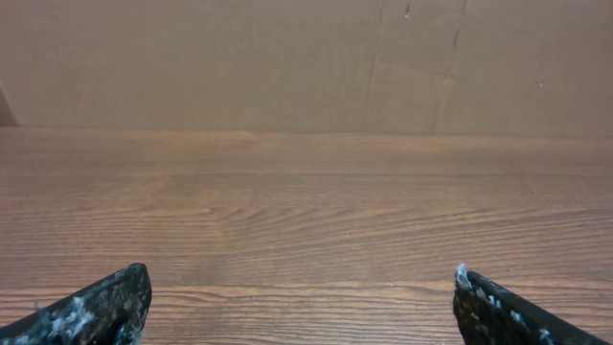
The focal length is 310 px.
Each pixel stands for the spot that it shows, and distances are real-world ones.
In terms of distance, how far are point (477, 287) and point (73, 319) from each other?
0.097 metres

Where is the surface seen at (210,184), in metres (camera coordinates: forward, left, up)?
(0.445, 0.139, -0.016)

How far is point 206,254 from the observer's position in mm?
329

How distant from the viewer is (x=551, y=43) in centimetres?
56.6

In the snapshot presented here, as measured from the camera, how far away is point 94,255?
1.055 ft

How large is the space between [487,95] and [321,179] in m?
0.396

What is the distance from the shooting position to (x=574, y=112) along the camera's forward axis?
0.636 metres

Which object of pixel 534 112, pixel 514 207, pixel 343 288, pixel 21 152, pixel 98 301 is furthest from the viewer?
pixel 534 112

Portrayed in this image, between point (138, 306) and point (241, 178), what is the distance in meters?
0.377

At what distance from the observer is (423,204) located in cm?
42.3

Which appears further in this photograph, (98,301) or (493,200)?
(493,200)

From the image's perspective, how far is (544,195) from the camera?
0.455 meters

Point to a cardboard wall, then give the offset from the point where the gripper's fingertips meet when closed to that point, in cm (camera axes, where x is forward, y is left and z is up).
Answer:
(287,57), offset (46.0, 3.4, 23.9)

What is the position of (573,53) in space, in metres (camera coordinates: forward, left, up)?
(0.577, -0.497, 0.224)

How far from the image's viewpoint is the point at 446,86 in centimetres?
59.6

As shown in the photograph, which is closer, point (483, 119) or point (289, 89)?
point (289, 89)

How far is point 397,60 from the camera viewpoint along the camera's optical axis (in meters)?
0.567

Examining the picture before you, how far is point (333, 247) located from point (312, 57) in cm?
35.9
